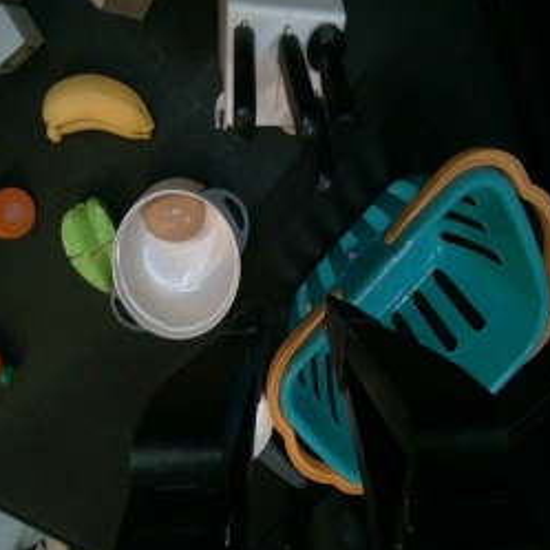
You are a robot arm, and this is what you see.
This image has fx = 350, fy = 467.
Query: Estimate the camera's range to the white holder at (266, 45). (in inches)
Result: About 8.0in.
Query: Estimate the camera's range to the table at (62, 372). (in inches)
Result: About 16.0in.
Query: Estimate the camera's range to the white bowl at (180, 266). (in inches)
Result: About 15.0in.
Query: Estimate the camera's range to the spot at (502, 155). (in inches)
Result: About 9.8in.
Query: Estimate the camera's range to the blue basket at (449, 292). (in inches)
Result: About 15.6in.
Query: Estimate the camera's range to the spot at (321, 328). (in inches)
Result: About 11.3in.
